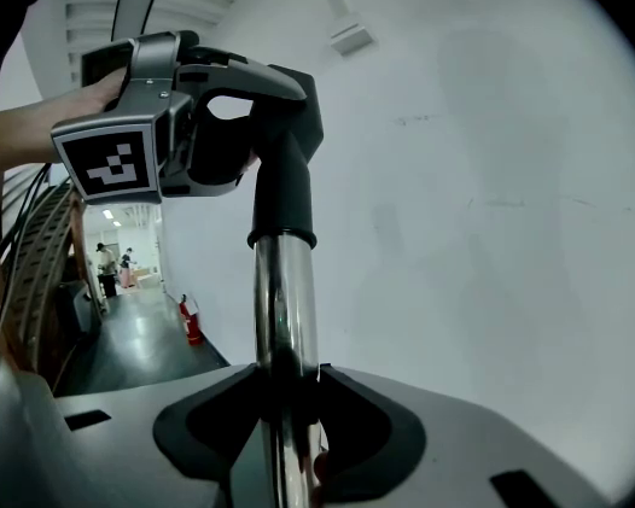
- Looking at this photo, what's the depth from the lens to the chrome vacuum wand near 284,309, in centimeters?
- about 9.2 centimeters
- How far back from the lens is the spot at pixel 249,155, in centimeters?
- about 13.9 centimeters
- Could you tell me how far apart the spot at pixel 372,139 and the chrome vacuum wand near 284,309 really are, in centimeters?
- about 36.6 centimeters
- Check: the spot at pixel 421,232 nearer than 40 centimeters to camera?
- yes
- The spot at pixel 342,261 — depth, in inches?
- about 15.8 inches
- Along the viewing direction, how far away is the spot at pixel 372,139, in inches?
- about 12.8 inches
